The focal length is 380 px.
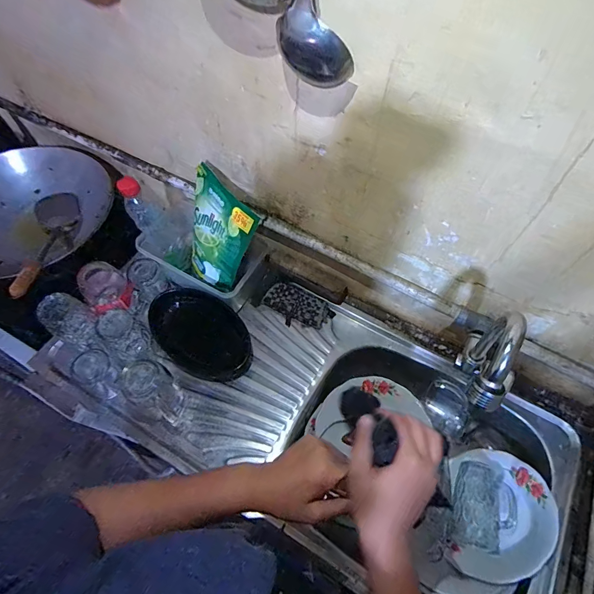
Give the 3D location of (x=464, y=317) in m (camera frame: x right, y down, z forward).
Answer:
(0.276, 0.034, 0.612)

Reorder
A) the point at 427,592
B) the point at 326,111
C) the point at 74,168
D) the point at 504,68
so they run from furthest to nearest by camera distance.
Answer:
the point at 74,168 → the point at 427,592 → the point at 326,111 → the point at 504,68

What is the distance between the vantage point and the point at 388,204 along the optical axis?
55.8 centimetres

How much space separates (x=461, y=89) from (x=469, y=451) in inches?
25.12

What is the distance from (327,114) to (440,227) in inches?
8.68

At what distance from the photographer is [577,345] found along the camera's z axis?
1.846 ft

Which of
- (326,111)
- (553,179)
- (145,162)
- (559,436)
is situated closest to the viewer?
(553,179)

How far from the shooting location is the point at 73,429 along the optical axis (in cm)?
146.3

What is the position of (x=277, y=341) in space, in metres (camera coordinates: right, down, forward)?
(-0.040, 0.091, 0.757)

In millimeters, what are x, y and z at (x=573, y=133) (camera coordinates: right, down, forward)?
(269, -158, 364)

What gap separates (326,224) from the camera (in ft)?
2.175

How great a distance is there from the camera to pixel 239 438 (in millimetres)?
667

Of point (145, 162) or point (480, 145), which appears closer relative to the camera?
point (480, 145)

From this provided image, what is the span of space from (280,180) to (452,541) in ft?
2.243

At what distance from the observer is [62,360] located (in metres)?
0.729

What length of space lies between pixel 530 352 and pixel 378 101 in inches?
17.54

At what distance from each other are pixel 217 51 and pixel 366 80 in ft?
0.694

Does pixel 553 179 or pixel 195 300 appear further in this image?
pixel 195 300

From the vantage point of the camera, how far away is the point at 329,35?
0.386 metres

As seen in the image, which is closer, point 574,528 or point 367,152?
point 367,152

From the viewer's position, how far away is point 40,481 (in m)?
1.422

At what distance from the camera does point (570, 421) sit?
0.667 metres

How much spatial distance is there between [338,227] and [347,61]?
273 millimetres
